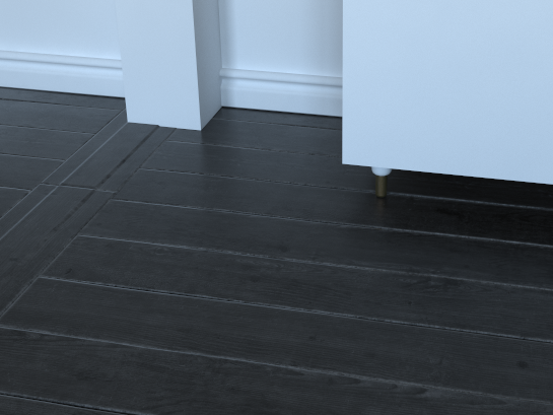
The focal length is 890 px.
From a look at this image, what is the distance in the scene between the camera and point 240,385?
63.0 inches

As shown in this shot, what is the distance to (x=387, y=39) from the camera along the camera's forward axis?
6.23ft

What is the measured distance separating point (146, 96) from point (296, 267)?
2.87 ft

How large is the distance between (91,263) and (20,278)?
0.47ft

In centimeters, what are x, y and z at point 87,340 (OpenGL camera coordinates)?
(-35, -25, -173)

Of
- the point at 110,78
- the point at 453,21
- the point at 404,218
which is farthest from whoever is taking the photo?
the point at 110,78

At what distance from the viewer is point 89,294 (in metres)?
1.86

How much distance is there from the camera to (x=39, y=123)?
8.65 feet

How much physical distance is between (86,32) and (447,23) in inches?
51.4

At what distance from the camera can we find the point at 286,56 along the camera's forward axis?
8.51 ft

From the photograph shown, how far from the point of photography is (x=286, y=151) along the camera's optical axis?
242cm

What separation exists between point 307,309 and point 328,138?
0.81 m

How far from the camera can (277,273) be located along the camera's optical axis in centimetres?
190

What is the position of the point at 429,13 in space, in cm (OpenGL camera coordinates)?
(32, 41, -184)

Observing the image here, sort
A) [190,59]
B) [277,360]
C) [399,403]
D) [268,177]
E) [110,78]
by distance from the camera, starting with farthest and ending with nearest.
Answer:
1. [110,78]
2. [190,59]
3. [268,177]
4. [277,360]
5. [399,403]

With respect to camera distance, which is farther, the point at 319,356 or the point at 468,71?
the point at 468,71

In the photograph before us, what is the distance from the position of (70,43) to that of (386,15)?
1.25 m

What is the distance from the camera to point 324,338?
67.1 inches

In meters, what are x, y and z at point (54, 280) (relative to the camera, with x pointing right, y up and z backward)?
(-0.46, -0.15, -1.91)

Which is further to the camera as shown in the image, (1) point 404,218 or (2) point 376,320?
(1) point 404,218

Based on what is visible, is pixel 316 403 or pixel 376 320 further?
pixel 376 320

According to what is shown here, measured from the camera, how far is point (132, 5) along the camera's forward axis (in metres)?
2.43

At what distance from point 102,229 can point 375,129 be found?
0.66m
